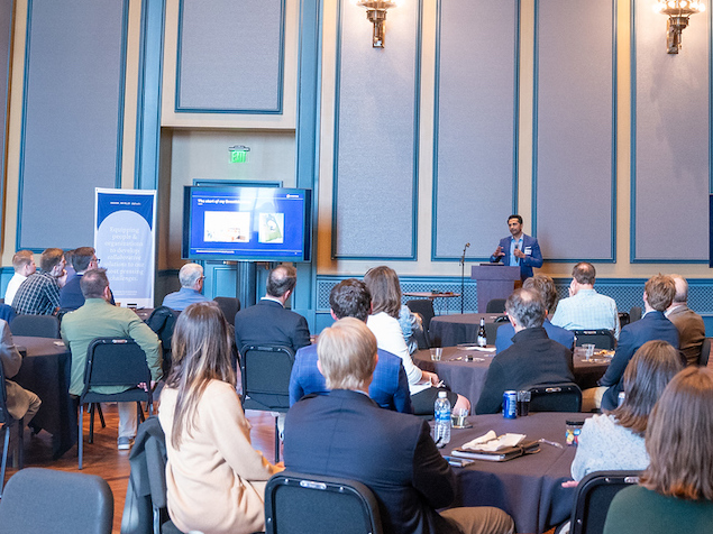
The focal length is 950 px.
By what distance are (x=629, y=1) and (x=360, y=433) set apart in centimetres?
956

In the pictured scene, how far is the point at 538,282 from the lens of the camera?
18.0 feet

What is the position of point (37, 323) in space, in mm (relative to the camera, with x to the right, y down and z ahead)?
(-2039, 365, 6652)

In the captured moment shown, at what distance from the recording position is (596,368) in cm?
519

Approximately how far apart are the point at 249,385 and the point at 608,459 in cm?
313

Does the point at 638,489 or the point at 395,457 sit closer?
the point at 638,489

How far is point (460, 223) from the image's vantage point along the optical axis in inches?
435

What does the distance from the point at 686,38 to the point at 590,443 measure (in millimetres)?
9190

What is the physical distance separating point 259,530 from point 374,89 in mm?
8577

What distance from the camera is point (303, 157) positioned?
37.1ft

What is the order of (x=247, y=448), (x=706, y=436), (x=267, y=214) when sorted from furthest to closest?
1. (x=267, y=214)
2. (x=247, y=448)
3. (x=706, y=436)

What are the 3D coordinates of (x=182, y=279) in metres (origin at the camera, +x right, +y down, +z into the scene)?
(-1.18, 0.09, 6.92)

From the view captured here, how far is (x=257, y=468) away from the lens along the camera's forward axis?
3048mm

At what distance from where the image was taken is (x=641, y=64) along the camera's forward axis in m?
10.8

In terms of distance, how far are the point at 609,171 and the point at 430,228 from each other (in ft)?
7.26

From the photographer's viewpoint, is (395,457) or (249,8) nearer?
(395,457)

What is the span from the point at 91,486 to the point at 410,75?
9261 mm

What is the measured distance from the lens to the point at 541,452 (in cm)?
316

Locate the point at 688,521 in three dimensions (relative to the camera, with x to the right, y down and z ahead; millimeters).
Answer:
(697, 538, 1925)

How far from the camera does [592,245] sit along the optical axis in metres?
10.9

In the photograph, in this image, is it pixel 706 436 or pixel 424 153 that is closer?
pixel 706 436

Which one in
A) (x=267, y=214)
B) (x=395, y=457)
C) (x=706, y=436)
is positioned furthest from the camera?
(x=267, y=214)

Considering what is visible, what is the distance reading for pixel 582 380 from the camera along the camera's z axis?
523 centimetres
